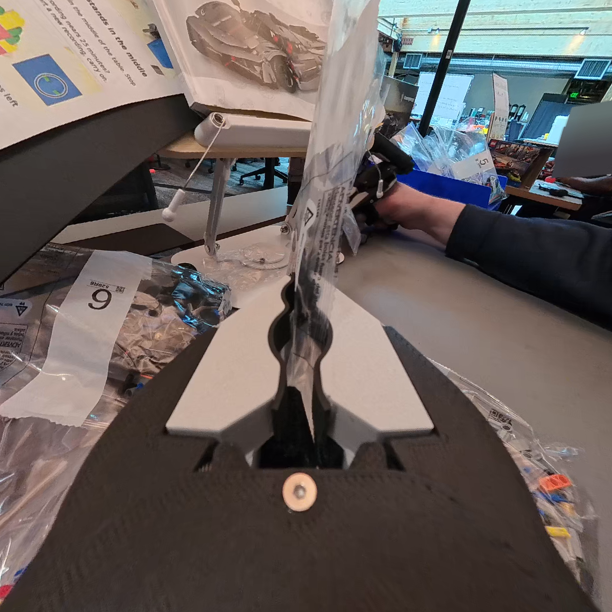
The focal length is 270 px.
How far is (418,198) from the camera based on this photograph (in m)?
0.481

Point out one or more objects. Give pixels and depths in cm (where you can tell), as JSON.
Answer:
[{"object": "clear plastic bag", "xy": [339, 160]}, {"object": "numbered parts bag", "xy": [93, 329], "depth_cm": 19.5}, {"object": "instruction booklet", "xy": [251, 41], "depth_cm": 25.5}]

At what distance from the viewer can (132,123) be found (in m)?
0.201

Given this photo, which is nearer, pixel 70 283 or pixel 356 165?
pixel 356 165

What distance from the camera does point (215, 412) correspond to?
2.64 inches

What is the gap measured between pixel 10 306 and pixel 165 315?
0.097 m

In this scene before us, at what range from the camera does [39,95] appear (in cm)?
17.6

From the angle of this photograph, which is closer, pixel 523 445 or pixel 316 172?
pixel 316 172

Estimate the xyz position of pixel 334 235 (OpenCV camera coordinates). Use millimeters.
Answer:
(9, -23, 88)

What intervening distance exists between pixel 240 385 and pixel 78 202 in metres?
0.198

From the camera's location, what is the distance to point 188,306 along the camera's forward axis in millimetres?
259

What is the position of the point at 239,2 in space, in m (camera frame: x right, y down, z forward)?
(-0.063, -0.289, 0.254)

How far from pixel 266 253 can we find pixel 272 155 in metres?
0.145

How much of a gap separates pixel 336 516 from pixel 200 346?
0.060m

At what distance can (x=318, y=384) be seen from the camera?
2.95 inches

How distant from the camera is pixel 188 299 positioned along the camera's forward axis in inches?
10.42

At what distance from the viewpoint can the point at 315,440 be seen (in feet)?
0.444

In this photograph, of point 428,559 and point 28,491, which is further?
point 28,491
